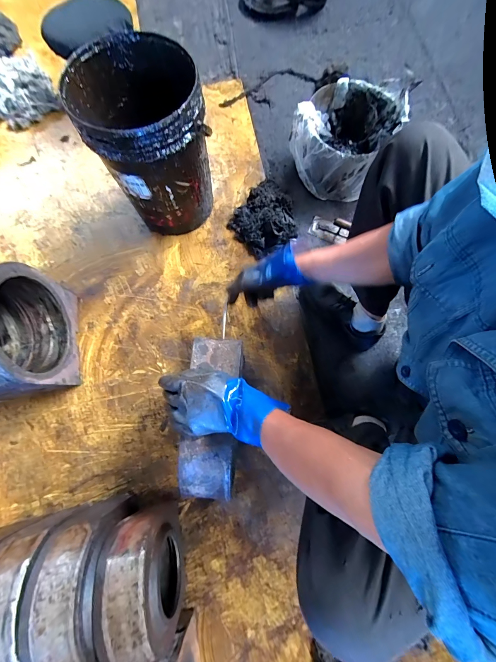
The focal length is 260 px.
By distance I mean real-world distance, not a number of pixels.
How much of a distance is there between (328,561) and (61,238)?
111.4 cm

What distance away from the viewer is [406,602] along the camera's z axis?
0.294 metres

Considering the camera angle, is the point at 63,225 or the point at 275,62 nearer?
the point at 63,225

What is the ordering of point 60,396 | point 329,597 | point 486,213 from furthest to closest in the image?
point 60,396 → point 329,597 → point 486,213

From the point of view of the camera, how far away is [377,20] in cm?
114.5

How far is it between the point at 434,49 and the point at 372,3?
35.2 centimetres

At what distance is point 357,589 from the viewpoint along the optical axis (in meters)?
0.301

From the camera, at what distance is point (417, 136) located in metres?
0.432

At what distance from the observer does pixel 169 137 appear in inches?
22.57

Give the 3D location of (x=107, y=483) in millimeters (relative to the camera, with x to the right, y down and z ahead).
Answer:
(-383, 417, 721)

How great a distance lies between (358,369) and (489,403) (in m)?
0.598

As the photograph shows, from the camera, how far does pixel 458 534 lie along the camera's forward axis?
0.164 metres

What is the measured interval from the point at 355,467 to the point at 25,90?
1561 mm

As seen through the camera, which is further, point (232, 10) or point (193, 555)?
point (232, 10)

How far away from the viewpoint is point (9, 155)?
38.73 inches

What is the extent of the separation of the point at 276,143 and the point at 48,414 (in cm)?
120.0

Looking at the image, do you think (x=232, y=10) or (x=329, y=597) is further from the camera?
(x=232, y=10)

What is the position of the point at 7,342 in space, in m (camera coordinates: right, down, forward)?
(-0.692, 0.034, 0.760)

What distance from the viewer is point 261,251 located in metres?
0.861

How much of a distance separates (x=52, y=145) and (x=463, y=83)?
1610mm

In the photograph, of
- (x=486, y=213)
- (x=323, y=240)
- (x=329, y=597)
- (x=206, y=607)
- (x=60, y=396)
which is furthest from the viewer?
(x=323, y=240)

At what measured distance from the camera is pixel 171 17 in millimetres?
1157

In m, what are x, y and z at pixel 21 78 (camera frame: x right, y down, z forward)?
(-0.846, -0.944, 0.988)
